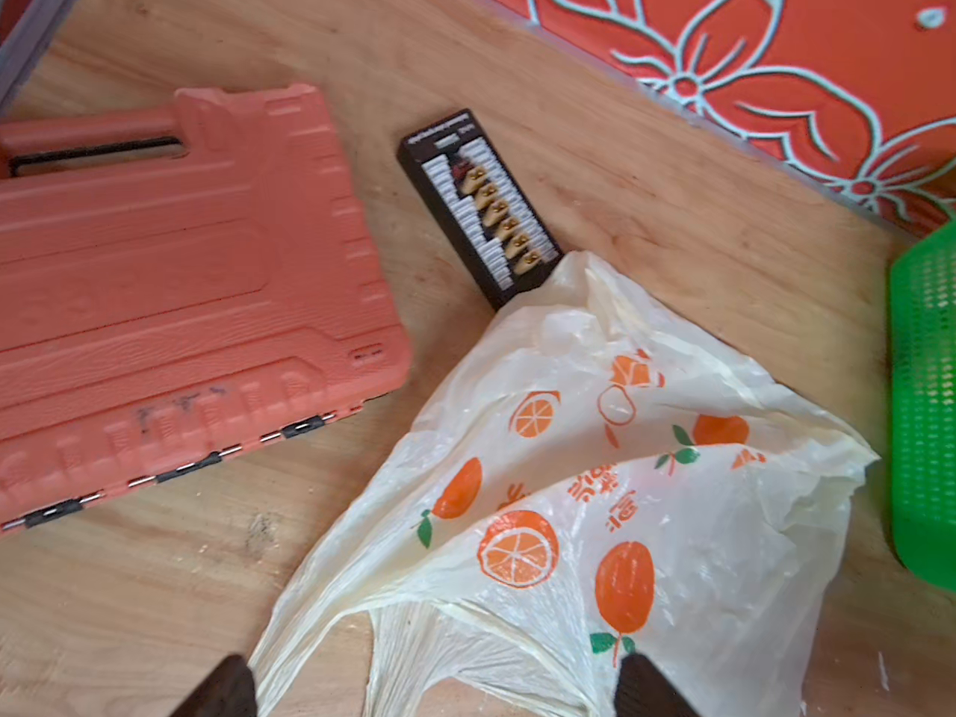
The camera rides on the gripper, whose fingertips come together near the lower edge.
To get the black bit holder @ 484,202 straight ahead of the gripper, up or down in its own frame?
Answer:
up
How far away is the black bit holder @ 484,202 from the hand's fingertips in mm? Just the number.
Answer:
336
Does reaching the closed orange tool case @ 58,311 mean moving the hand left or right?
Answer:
left
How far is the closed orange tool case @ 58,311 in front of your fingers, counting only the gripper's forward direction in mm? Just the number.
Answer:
172
